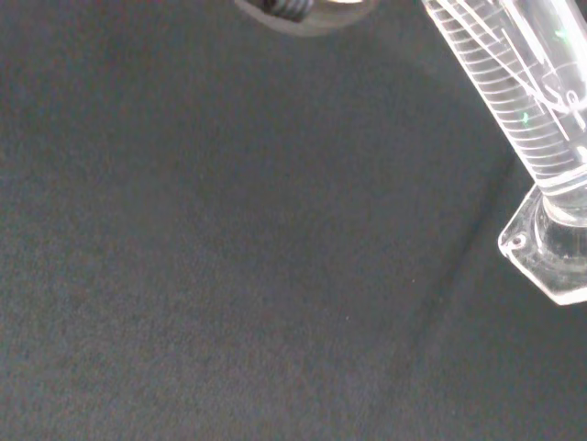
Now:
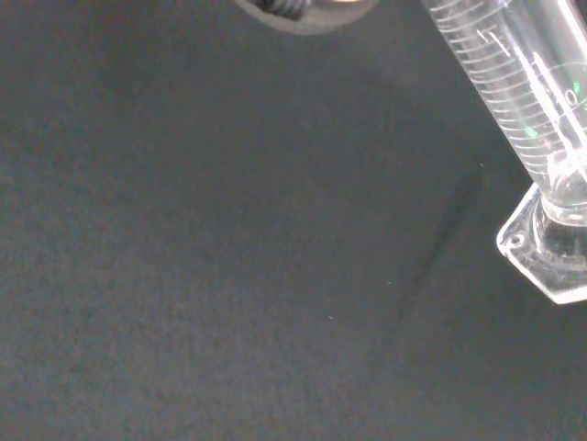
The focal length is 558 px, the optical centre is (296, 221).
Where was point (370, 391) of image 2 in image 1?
[393, 406]
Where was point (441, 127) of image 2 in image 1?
[468, 108]
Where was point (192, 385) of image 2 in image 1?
[191, 388]
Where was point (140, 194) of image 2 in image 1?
[136, 173]
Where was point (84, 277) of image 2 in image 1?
[75, 262]
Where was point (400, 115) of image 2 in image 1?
[421, 94]
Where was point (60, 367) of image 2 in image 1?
[47, 360]
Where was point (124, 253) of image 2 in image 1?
[118, 237]
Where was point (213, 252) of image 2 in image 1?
[215, 239]
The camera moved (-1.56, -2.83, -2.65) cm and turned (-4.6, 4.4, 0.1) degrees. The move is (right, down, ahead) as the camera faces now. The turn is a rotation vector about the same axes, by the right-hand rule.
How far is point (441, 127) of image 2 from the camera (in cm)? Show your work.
Match in image 1: (468, 108)
Lens distortion: small
Without the rotation = (468, 108) rotated by (4.6, -4.4, -0.1) degrees = (425, 63)
Disparity in y = 63 - 127 = -64 px
Pixels from centre = 63 - 221 = -158 px
Depth = (focal length * move down - pixels from centre * move ahead) / disparity = (558 * (-2.83) - (-158) * (-2.65)) / (-64) = (-1579.14 - 418.7) / (-64) = -1997.84 / (-64) = 31.2 cm
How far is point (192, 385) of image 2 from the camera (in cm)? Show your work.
Match in image 1: (191, 388)
Lens distortion: small
Without the rotation = (191, 388) rotated by (4.6, -4.4, -0.1) degrees = (149, 343)
Disparity in x = 149 - 192 = -43 px
Pixels from centre = 149 - 296 = -147 px
Depth = (focal length * move right - pixels from centre * move ahead) / disparity = (558 * (-1.56) - (-147) * (-2.65)) / (-43) = (-870.48 - 389.55) / (-43) = -1260.03 / (-43) = 29.3 cm
